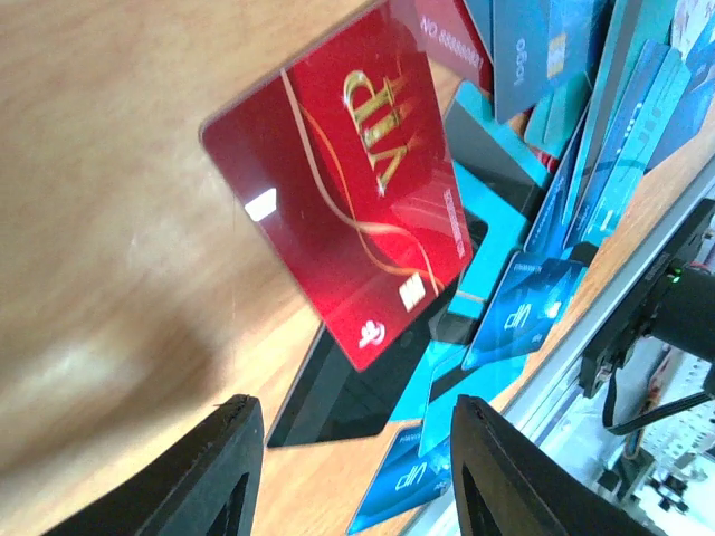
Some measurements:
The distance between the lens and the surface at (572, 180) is 16.9 centimetres.
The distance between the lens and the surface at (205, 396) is 9.9 centimetres.
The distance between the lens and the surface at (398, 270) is 12.4 centimetres.
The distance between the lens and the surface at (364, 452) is 16.0 centimetres.
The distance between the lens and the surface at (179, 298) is 8.4 centimetres.
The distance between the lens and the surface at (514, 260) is 17.0 centimetres.
